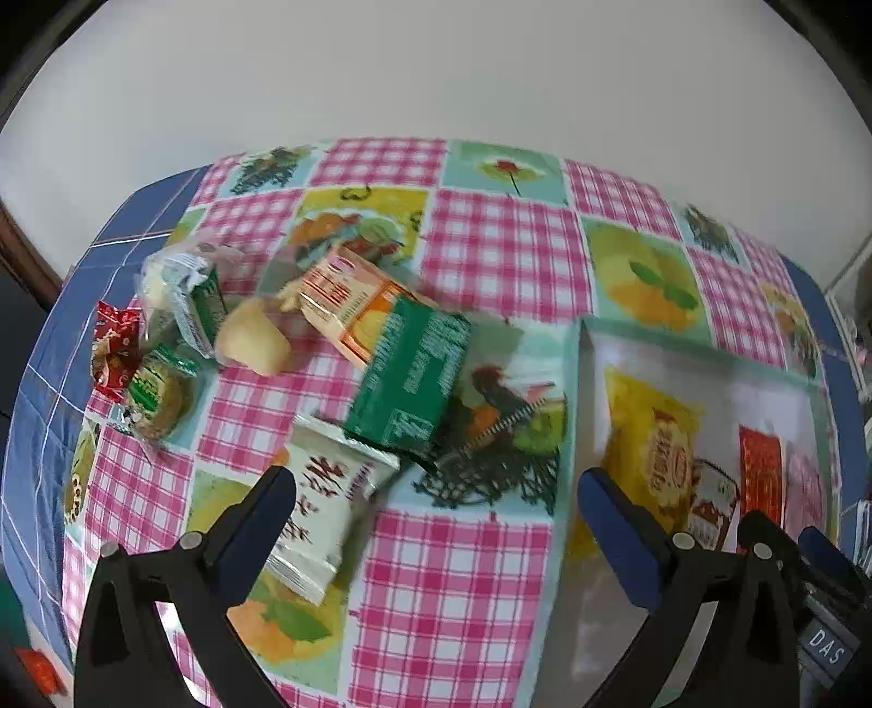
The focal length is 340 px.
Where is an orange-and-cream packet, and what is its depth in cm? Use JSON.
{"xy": [346, 298], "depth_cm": 18.2}
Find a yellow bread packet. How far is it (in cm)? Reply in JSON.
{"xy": [649, 451], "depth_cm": 12.6}
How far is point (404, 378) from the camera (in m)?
0.16
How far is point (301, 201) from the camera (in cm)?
25.9
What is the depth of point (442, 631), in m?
0.14
